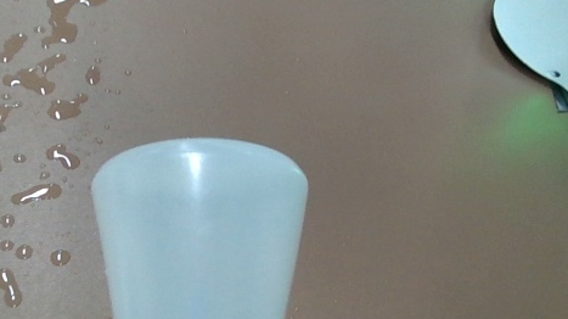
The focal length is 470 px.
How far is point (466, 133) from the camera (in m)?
0.451
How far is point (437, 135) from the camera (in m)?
0.443
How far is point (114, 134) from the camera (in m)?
0.372
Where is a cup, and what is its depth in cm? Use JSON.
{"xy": [200, 216], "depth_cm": 12.8}
